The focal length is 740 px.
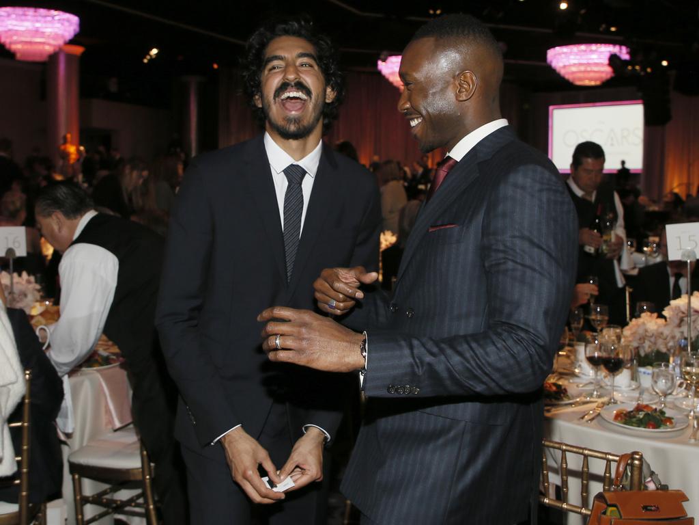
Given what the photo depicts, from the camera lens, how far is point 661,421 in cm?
241

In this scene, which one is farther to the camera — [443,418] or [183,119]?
[183,119]

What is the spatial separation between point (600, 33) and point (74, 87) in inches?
365

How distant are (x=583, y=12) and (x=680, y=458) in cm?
798

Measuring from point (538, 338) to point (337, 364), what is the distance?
1.13 ft

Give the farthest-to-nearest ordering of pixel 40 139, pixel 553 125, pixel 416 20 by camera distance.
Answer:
pixel 553 125 > pixel 40 139 > pixel 416 20

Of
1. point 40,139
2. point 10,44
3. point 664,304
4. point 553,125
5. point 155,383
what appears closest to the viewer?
point 155,383

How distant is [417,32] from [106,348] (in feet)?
8.54

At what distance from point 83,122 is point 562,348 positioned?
48.4 ft

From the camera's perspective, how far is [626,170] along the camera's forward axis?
42.7ft

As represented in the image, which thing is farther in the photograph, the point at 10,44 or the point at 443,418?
the point at 10,44

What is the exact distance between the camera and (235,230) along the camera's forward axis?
6.31 feet

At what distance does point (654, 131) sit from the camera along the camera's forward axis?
17500mm

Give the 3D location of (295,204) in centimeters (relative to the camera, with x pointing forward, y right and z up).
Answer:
(203, -15, 16)

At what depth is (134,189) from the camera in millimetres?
5660

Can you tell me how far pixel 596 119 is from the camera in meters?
18.3

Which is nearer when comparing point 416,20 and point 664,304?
point 664,304

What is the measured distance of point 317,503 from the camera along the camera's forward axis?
2039mm

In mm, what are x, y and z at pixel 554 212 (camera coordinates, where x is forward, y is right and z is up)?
(1301, 361, 87)

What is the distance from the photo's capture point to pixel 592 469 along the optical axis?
8.32ft

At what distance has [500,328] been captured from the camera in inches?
49.6

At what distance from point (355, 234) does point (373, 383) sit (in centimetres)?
87

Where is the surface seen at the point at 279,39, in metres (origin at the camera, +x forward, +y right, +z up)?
(2.11, -0.20, 0.64)
